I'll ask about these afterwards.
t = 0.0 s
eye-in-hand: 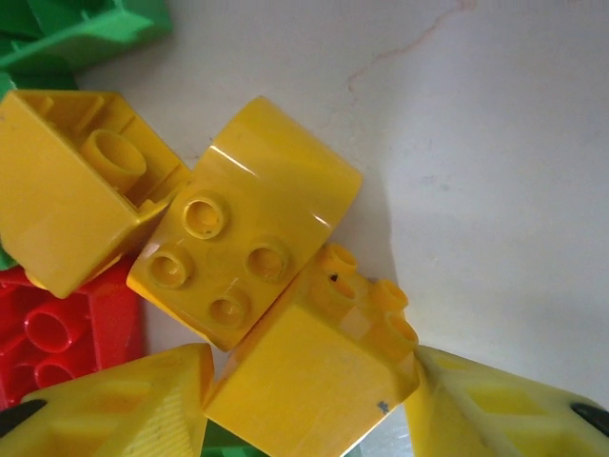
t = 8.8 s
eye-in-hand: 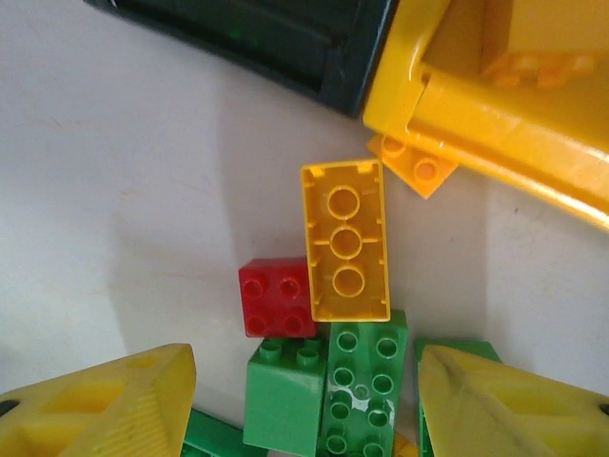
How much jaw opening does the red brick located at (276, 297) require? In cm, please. 3.0 cm
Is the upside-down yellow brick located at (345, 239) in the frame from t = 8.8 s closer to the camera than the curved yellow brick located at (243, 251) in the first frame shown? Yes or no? no
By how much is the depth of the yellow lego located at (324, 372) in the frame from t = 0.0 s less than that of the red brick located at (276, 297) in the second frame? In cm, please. 8.3 cm
